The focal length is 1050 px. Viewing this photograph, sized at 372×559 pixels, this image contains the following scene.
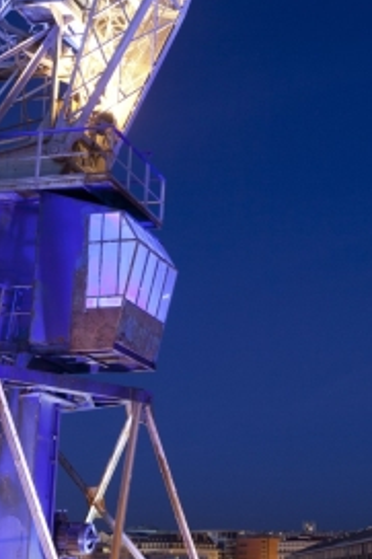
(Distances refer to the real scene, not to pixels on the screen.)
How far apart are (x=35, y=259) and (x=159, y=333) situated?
3.34 metres

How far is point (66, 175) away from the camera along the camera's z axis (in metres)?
21.9

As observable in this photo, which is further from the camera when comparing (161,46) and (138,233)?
(161,46)

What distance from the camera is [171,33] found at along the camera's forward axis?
87.9 ft

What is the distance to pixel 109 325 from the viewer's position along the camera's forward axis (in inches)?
805

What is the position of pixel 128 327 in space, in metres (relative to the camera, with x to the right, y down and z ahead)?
(-1.12, 0.94, 20.92)

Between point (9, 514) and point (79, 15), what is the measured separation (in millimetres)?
11400

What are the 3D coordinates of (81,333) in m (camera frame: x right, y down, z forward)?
(-2.00, 1.03, 20.41)

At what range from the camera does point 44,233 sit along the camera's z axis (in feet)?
70.0

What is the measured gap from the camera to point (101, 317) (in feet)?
67.1

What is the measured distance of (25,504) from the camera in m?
20.3

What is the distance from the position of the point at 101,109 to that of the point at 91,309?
617cm

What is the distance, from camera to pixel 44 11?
78.4 ft

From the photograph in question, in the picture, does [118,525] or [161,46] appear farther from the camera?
[161,46]

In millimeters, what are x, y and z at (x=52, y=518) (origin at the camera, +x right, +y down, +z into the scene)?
(-2673, 4813, 21710)

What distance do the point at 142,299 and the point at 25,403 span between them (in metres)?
3.12

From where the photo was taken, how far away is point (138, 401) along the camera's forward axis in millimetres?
21267

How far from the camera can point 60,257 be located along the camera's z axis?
20906 millimetres

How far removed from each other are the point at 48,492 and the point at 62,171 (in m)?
6.57

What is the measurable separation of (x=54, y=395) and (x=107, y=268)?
9.29ft
